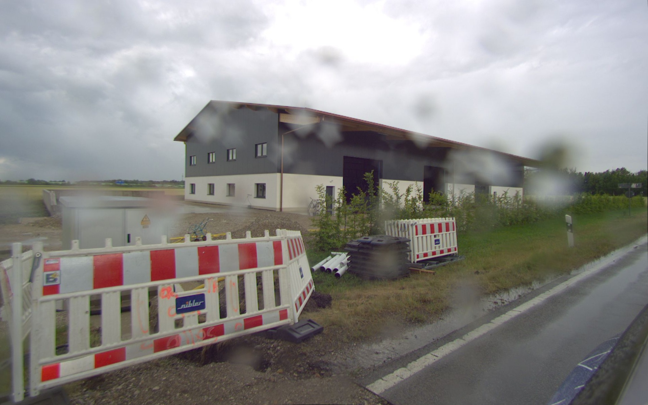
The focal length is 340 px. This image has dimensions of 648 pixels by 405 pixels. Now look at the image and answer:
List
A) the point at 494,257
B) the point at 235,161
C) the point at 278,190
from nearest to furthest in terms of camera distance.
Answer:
the point at 494,257
the point at 278,190
the point at 235,161

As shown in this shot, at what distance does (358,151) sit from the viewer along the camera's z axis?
33.4 meters

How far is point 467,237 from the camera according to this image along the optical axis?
12.8 meters

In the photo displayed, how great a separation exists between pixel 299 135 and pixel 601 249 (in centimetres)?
2267

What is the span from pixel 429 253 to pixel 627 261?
4227 mm

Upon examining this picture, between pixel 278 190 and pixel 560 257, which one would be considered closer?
pixel 560 257

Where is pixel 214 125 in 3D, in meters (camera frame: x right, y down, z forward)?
(-11.49, -7.72, 36.57)

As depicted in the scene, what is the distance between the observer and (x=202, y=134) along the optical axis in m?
39.3

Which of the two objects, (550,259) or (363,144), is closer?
(550,259)

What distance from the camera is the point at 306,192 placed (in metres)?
29.3

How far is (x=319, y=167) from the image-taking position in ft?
98.7

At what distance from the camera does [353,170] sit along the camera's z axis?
64.4m

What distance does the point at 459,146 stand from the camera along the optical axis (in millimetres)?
44465

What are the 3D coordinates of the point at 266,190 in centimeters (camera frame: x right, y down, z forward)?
(-455, -67, 2847)

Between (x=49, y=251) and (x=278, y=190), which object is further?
(x=278, y=190)

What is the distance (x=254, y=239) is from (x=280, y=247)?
1.16m

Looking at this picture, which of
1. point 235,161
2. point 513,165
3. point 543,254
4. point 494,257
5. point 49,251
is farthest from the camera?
point 513,165

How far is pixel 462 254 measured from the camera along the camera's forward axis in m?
9.32

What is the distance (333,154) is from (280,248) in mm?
20619

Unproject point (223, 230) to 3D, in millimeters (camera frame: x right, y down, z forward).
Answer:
(-4387, 1385, 15263)

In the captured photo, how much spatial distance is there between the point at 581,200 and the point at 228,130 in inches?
1250

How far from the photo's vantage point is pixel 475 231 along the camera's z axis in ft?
41.3

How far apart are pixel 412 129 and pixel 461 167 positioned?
20255 mm
